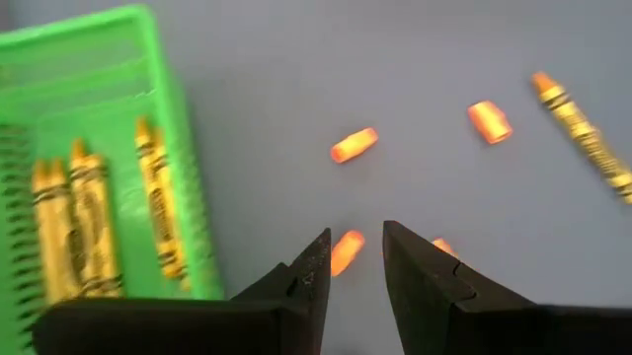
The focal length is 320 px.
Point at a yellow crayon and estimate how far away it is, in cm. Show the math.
Position in the image: (583, 131)
Edges: (577, 143), (596, 128)
Size in the image = √((596 - 577)² + (143 - 128)²) = 24 px
Physical size ≈ 1.4 cm
Depth = focal length × physical size / size in the image = 320 × 1.4 / 24 = 18.7 cm
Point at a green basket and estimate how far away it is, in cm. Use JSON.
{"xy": [86, 78], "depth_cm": 16.3}
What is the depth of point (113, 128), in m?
0.185
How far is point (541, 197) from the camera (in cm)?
18.0
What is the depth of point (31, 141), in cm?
18.0
